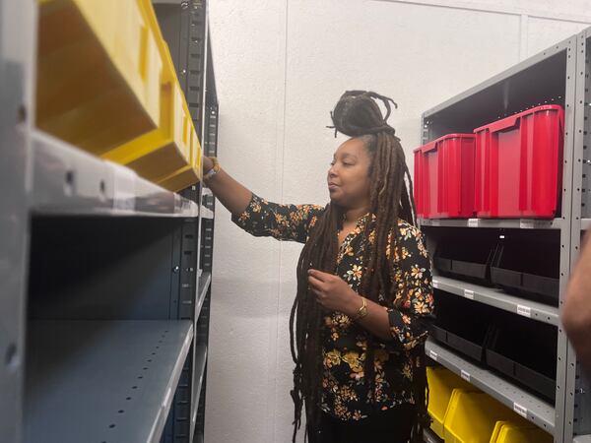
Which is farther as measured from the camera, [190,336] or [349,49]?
[349,49]

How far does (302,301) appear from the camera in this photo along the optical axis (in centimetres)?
163

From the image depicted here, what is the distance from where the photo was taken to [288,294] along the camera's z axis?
7.88ft

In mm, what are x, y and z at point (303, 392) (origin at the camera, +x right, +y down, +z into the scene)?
(27, 557, 1542)

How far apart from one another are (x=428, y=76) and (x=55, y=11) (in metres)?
2.54

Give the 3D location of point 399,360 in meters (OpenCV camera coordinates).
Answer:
(0.31, 0.42, 1.41)

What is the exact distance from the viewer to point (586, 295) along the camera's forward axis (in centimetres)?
67

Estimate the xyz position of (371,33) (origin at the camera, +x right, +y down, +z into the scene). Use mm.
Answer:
(403, -989, 2494)

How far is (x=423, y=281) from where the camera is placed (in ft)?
4.53

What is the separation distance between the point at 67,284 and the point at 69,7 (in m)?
1.01

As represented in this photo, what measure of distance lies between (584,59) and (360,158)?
27.6 inches

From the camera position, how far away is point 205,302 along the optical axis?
79.6 inches

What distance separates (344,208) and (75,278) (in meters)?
0.89

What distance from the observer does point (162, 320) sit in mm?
1136

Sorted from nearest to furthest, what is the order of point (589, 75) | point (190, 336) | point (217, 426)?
point (190, 336), point (589, 75), point (217, 426)

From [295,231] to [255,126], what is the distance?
859 mm

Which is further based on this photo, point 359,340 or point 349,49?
point 349,49

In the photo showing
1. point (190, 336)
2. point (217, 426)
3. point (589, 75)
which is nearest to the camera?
point (190, 336)

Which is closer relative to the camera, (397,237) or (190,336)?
(190,336)

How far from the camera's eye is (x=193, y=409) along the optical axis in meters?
1.36

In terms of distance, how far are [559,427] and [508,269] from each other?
0.62m

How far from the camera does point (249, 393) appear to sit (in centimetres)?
238

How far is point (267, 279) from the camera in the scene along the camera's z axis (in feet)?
7.81
